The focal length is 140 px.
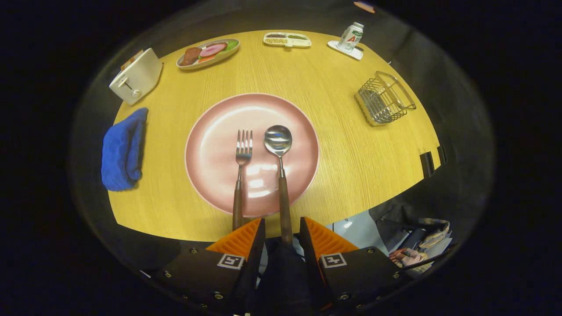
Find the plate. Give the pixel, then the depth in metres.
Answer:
(210, 145), 0.206 metres

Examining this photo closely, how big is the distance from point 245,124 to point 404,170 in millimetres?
360

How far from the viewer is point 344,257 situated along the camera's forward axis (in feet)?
0.206

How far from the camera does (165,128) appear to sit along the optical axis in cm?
20.6

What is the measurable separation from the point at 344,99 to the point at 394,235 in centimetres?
100.5

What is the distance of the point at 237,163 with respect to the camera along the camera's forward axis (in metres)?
0.205

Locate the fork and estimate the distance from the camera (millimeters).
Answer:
(240, 175), 198 millimeters

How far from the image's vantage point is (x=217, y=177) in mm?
198

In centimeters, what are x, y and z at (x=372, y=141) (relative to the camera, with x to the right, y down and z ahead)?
(18.3, -5.3, 25.4)

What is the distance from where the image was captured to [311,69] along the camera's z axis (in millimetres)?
286

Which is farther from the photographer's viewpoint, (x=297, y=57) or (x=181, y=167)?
(x=297, y=57)

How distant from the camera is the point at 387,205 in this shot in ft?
2.696

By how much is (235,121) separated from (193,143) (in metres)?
0.080

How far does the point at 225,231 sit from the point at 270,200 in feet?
0.312

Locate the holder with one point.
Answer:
(384, 98)

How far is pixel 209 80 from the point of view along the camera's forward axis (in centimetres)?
24.4

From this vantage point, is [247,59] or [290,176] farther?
[247,59]

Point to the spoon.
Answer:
(281, 175)

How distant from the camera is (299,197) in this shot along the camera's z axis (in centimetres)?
19.4

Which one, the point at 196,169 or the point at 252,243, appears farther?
the point at 196,169

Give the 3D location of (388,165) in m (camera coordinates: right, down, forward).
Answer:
(0.222, 0.004, 0.248)
